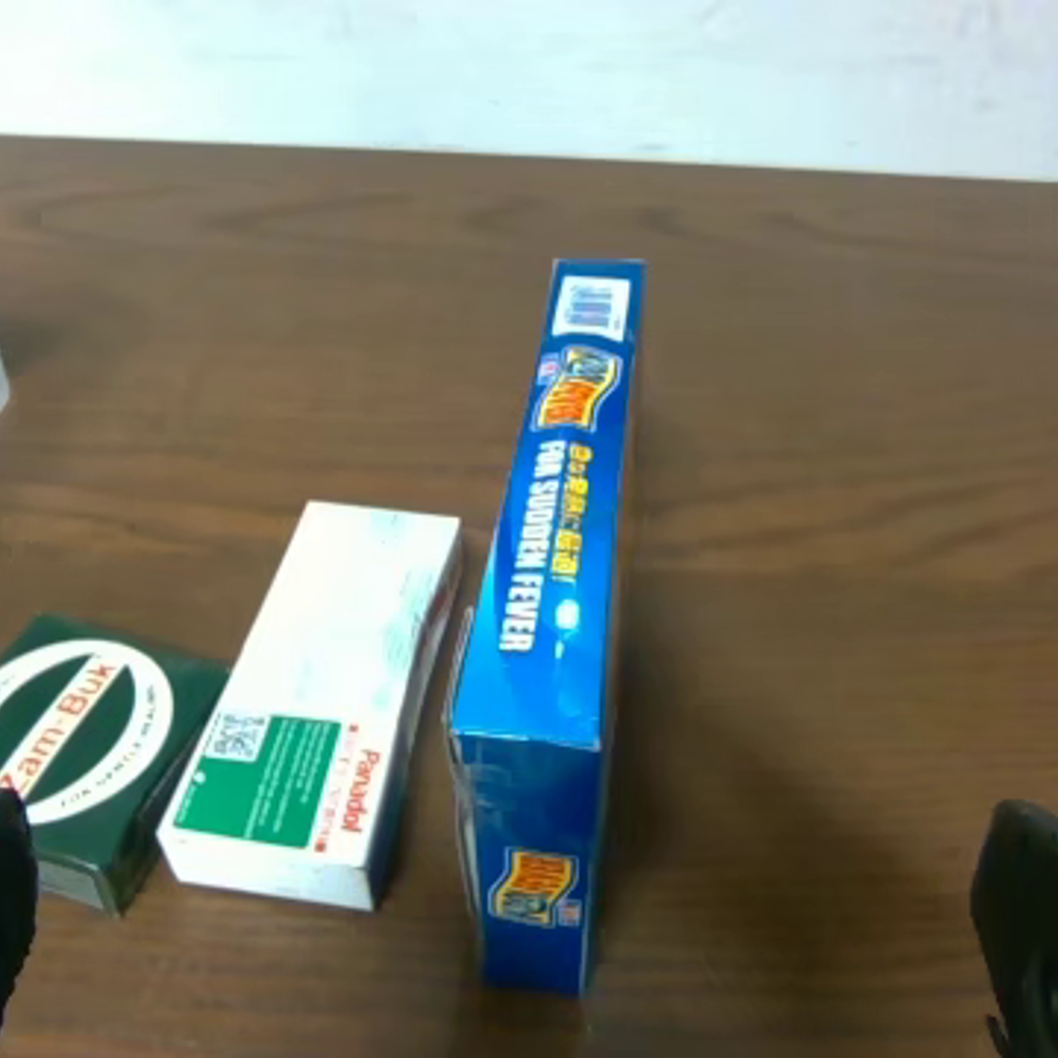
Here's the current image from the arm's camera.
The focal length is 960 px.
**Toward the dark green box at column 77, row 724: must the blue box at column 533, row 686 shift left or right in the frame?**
left

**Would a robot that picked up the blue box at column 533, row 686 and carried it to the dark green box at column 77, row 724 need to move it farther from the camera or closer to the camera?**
farther

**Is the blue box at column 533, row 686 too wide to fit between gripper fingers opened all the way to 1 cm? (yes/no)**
Yes.

